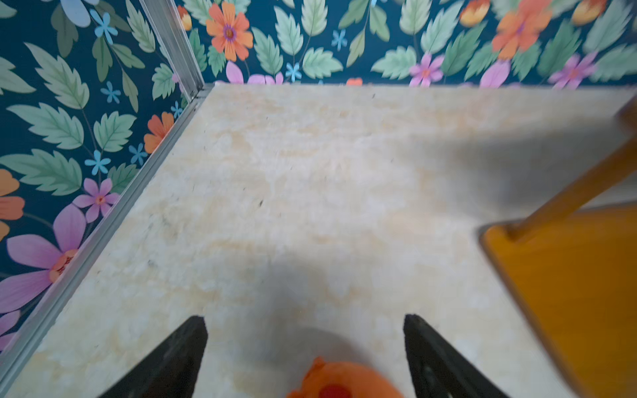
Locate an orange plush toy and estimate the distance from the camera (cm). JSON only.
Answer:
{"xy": [344, 378], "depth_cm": 14.7}

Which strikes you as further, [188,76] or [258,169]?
[188,76]

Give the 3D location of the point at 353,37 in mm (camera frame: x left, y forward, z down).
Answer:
(-79, 388, -267)

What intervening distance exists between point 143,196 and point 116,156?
0.323 feet

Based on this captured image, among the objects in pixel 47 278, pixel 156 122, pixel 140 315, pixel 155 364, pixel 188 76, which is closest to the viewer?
pixel 155 364

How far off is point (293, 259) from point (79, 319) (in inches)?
8.44

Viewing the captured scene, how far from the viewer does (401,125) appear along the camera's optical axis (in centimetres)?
36.5

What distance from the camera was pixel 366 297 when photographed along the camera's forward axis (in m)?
0.21

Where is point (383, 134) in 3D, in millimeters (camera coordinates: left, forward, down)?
(-119, 353, -98)

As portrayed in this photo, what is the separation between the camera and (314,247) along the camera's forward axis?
0.25 meters

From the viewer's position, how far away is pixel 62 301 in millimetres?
229

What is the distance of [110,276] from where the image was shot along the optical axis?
0.794 feet

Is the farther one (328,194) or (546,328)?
(328,194)

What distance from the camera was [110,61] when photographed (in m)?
0.34

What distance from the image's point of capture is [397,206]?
0.27 m

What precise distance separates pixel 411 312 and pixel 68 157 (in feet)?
1.48

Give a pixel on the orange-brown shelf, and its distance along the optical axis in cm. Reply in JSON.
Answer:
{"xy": [568, 292], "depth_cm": 19.7}

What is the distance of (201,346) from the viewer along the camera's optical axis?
9.1 cm

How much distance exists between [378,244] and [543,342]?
147 millimetres
